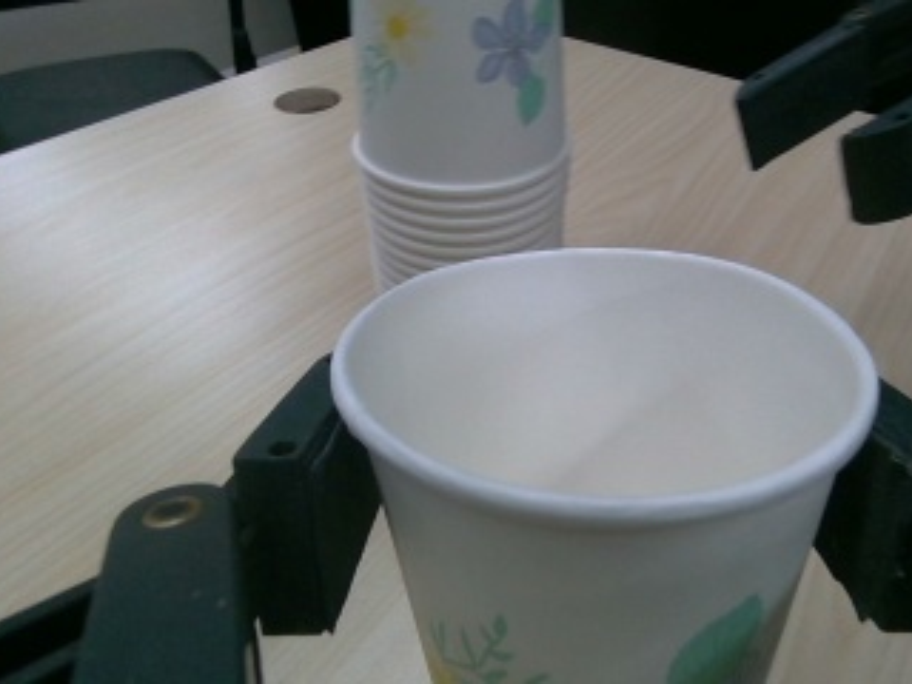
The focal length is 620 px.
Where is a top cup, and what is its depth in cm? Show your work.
Pixel: (463, 106)
Edges: (363, 92), (562, 92)
Apparent size = 562 − 363 = 199 px
Actual size ≈ 5.8 cm
Depth = focal length × actual size ÷ apparent size = 620 × 5.8 ÷ 199 = 18.1 cm
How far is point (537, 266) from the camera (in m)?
0.098
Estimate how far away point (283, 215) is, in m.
0.352
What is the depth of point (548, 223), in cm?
21.0
